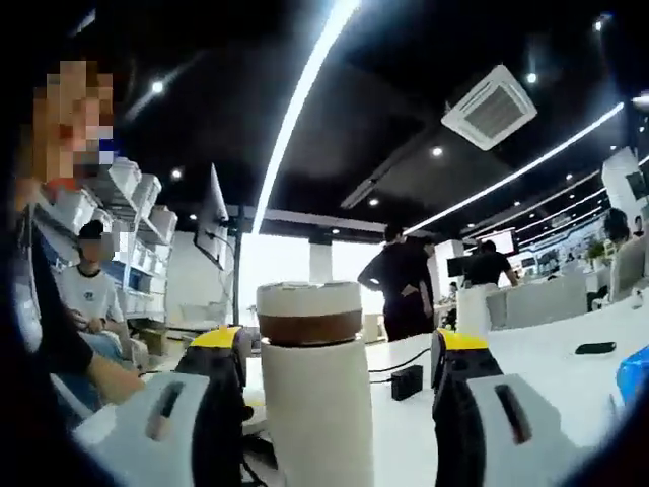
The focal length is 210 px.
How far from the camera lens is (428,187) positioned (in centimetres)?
360.1

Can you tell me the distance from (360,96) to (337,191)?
1895 mm

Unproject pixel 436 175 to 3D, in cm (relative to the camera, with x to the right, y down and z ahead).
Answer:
(170.9, -105.1, 323.6)

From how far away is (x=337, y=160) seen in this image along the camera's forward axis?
9.805 ft

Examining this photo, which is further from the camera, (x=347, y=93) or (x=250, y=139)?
(x=250, y=139)

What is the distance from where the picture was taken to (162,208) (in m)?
2.518

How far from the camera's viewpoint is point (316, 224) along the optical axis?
17.170ft

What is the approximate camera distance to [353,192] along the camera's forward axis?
3.758m

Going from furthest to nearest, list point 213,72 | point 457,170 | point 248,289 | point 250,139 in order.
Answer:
point 248,289 > point 457,170 > point 250,139 > point 213,72

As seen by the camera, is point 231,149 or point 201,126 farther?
point 231,149

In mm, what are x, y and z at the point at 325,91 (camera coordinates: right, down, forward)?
(-111, -1544, 1899)

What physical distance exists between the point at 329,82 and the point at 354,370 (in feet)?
7.793

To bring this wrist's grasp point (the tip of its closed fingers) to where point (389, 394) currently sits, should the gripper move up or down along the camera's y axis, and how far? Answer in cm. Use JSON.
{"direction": "down", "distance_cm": 27.2}

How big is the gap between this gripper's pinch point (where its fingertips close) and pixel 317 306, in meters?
0.038

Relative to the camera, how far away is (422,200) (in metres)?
4.025

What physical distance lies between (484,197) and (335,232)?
12.240 ft

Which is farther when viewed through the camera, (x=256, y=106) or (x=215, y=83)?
(x=256, y=106)

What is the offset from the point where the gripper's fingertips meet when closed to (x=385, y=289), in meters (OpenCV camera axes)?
(0.437, 0.412, 1.705)

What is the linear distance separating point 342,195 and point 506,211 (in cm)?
437.3

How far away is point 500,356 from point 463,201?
420.1cm

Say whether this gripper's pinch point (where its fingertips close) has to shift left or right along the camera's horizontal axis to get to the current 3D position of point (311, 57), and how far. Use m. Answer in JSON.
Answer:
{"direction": "left", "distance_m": 0.192}

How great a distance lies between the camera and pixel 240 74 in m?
1.535

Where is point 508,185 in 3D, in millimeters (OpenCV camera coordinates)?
(3610, -1084, 3293)

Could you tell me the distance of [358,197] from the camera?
3.873m

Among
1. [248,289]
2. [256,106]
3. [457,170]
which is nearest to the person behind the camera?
[256,106]

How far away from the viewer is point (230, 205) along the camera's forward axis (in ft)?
12.447

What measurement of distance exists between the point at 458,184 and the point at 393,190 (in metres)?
1.273
